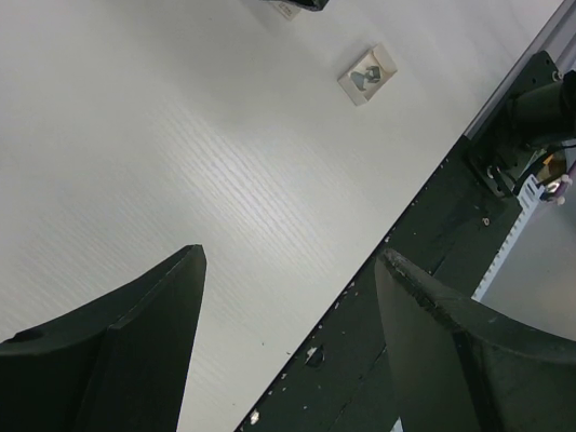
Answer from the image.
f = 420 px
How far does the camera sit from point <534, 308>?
roughly 47.0 cm

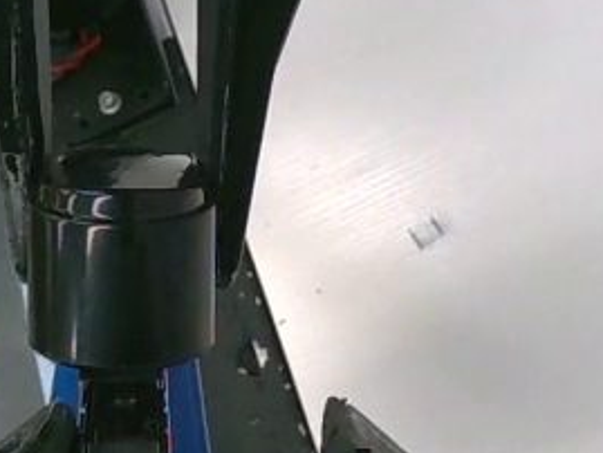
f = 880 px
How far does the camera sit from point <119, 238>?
roughly 11.4 cm

